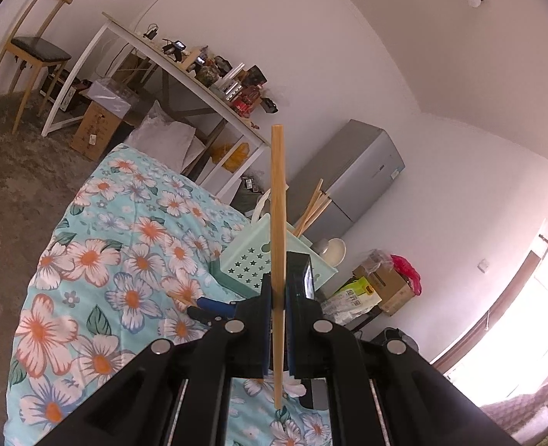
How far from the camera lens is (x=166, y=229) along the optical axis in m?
0.338

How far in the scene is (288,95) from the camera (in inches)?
87.01

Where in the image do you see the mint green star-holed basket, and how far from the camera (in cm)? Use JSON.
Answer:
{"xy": [252, 261], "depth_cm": 37.6}

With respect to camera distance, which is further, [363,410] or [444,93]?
[444,93]

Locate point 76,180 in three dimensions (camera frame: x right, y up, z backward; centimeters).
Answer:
(-97.7, 20.8, -85.6)

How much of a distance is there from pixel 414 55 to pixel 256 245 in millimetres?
3032

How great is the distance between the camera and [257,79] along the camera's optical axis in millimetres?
1759

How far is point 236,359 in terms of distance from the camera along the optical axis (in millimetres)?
67

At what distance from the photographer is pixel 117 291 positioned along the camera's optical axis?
196 mm

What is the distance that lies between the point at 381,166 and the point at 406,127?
1134 mm

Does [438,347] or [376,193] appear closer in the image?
[438,347]

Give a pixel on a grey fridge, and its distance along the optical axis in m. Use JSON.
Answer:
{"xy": [354, 185], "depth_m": 2.249}

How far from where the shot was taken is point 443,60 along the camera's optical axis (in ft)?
5.218

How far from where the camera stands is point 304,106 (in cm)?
231.3

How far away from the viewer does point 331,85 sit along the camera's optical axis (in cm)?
226.0

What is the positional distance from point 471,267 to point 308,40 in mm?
2671

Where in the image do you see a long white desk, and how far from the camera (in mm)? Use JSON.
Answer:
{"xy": [173, 69], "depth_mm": 852}

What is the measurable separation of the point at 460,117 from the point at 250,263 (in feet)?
10.498

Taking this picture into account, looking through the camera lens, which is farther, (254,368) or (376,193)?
(376,193)

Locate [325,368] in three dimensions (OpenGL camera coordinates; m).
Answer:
(0.017, -0.047, -0.065)

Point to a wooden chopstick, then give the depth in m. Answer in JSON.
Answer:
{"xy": [278, 208], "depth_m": 0.107}
